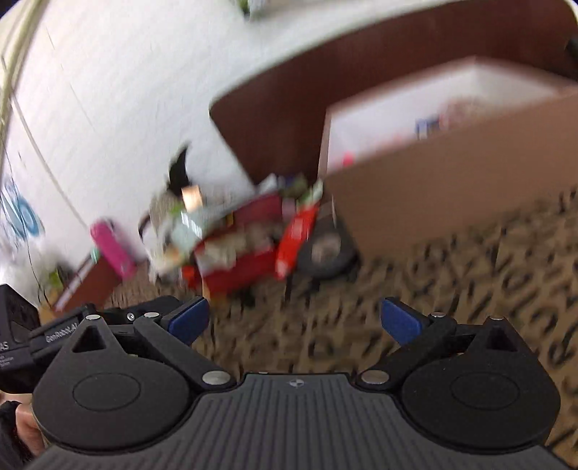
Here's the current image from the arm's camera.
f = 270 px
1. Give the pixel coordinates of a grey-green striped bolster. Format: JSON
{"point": null}
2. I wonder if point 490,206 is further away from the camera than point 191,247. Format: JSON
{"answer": false}
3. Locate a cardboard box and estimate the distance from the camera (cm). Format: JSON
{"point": [452, 181], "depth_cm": 22}
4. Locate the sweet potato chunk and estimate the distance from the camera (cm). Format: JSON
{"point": null, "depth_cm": null}
